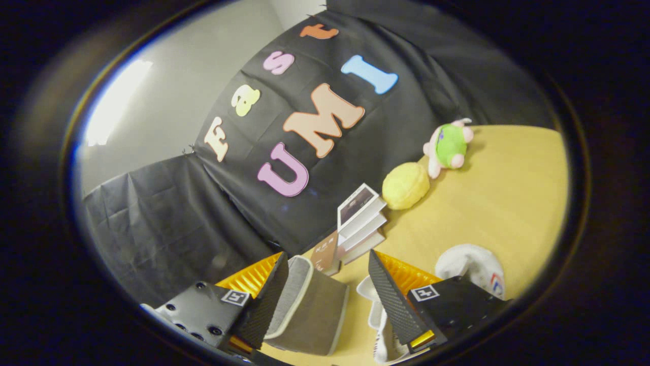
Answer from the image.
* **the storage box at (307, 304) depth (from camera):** 24.6 centimeters.
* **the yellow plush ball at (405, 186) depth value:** 44.5 centimeters.
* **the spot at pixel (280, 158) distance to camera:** 101.1 centimeters.
